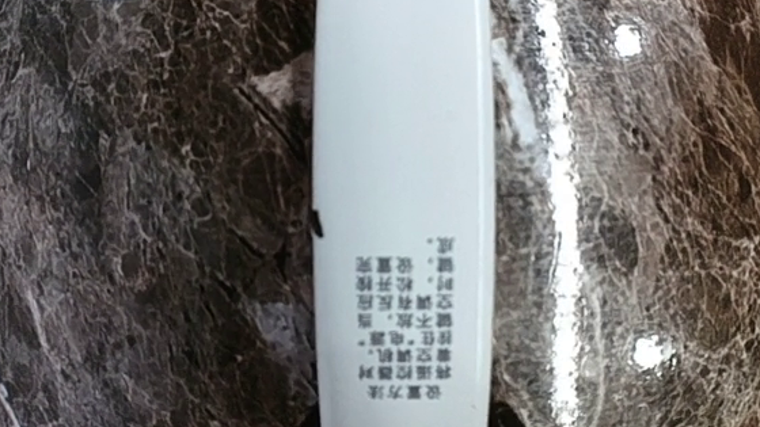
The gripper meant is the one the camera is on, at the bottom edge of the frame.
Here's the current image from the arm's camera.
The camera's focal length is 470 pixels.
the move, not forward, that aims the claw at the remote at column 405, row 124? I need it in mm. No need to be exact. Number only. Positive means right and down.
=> -2, -66
